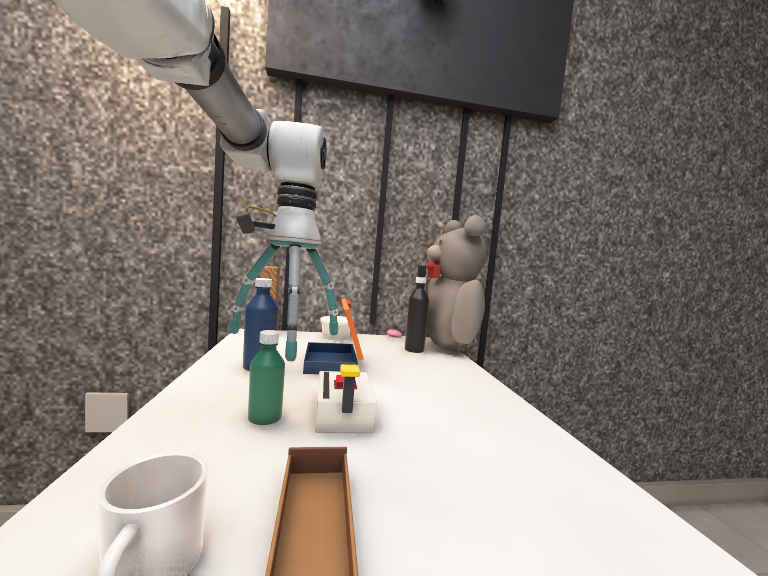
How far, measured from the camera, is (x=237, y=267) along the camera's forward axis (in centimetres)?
112.0

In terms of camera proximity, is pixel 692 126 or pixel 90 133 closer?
pixel 90 133

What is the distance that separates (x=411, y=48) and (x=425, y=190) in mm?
444

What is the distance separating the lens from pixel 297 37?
40.58 inches

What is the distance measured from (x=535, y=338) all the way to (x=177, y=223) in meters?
1.343

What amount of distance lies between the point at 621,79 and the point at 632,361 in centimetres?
111.4

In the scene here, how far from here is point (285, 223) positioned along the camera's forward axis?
495mm

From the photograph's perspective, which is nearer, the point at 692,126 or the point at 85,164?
the point at 85,164

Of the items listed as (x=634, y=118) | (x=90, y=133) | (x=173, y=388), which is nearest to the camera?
(x=173, y=388)

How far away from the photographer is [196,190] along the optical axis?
1.075 metres

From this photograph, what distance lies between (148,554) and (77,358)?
3.760ft

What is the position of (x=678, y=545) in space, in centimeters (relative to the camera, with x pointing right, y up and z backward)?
(30.6, -26.7, -35.0)

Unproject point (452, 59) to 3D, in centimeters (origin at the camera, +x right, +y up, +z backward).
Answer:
(22.6, 75.4, -111.4)

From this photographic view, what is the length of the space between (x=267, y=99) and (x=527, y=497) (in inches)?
47.97

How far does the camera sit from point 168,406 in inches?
21.60

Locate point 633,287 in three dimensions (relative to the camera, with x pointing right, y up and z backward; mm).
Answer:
(1019, 2, -1380)

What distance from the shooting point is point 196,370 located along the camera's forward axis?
710 millimetres

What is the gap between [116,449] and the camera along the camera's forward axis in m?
0.428

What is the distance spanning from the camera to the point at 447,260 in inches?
38.66

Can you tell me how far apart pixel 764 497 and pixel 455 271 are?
197.8 centimetres

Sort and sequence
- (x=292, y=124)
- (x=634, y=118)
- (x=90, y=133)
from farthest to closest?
(x=634, y=118) → (x=90, y=133) → (x=292, y=124)

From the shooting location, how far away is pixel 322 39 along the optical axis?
104.3cm

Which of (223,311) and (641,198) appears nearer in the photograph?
(223,311)
